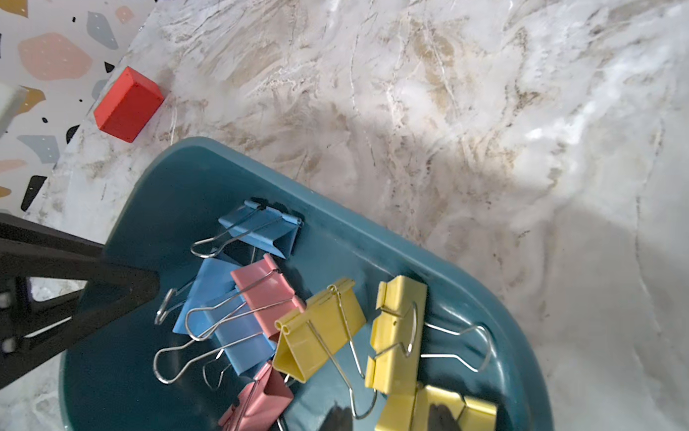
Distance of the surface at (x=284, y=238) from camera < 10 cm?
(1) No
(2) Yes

1

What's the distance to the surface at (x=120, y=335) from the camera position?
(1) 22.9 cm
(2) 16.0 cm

1

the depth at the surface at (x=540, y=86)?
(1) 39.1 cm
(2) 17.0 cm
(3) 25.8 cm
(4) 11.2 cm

2

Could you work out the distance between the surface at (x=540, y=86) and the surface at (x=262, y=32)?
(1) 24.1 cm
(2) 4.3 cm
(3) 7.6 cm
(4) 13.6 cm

1

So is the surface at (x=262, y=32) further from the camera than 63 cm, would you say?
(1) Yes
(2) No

2

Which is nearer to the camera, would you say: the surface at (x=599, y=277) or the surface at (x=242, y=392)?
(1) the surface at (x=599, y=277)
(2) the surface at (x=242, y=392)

1

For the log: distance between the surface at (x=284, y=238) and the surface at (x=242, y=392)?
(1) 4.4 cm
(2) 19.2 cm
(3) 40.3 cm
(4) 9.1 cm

4

